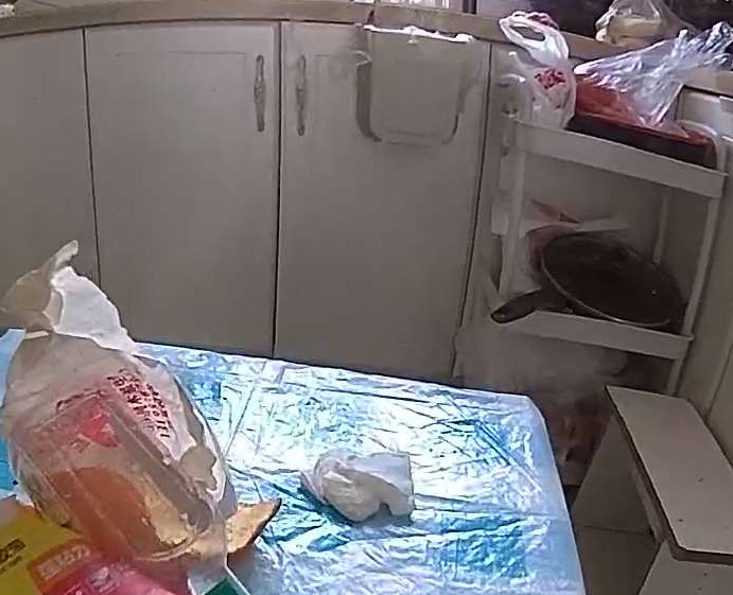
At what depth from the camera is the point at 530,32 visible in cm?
98.1

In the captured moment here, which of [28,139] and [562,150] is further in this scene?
[28,139]

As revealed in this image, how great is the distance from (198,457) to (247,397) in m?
0.221

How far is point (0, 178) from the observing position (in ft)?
3.871

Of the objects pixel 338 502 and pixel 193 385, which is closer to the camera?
pixel 338 502

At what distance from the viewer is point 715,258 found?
0.969m

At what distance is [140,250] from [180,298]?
126mm

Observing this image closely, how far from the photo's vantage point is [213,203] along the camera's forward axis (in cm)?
120.0

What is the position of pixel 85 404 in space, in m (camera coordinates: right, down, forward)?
(-0.120, 0.045, 0.260)

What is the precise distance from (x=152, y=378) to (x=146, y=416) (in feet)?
0.061

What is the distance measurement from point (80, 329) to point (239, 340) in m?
1.038

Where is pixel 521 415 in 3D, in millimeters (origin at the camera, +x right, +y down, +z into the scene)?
(130, 90, 523)

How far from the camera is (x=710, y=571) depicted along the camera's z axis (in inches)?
26.84

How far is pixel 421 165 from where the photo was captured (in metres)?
1.163

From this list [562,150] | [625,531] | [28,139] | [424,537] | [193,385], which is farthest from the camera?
[28,139]

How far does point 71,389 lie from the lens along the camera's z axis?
0.855 ft

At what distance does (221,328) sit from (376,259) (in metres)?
0.345

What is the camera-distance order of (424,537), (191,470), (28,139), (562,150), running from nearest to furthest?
1. (191,470)
2. (424,537)
3. (562,150)
4. (28,139)

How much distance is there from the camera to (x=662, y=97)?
3.085 feet

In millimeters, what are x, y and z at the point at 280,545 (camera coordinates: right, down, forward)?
(-46, 142, 354)

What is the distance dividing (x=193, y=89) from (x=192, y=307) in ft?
1.433

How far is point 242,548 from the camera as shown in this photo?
0.333m

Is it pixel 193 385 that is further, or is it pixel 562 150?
pixel 562 150
